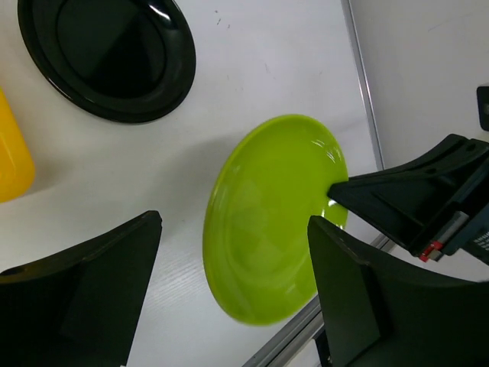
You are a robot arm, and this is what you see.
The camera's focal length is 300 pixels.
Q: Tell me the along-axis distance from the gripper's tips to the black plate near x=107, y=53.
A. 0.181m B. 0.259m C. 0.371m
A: A.
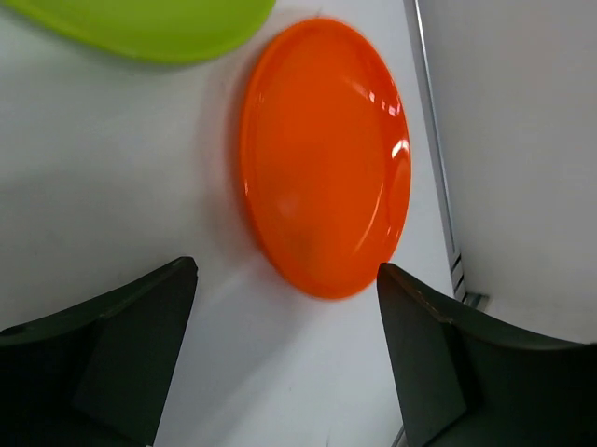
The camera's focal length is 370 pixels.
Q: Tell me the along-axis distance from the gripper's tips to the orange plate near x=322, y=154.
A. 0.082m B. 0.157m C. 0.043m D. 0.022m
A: A.
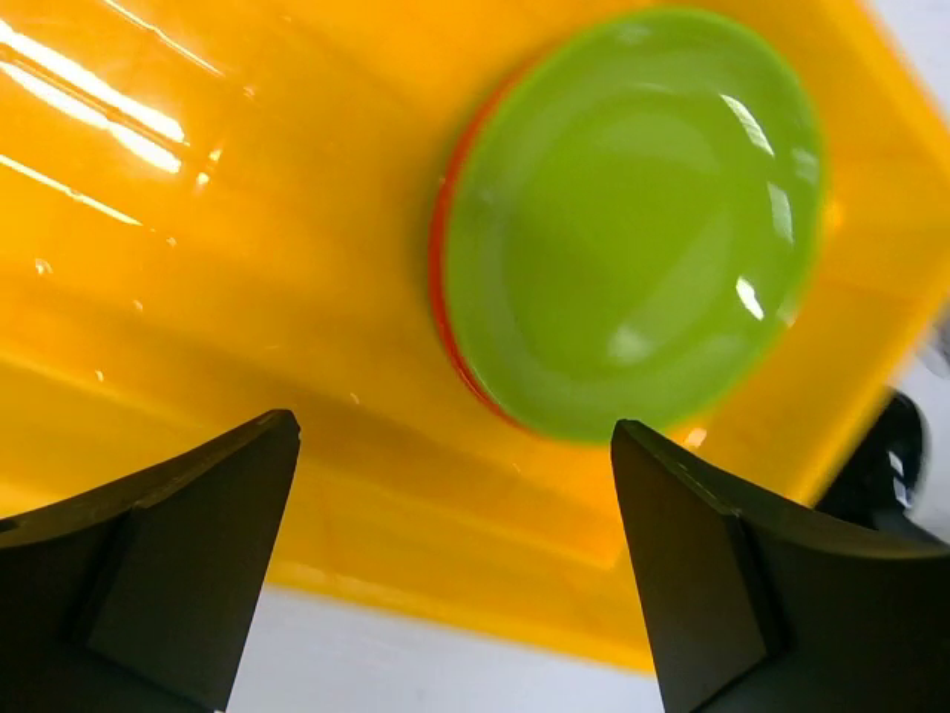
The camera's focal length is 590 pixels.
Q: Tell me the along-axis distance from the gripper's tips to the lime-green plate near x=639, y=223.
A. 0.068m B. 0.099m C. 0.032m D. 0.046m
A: B.
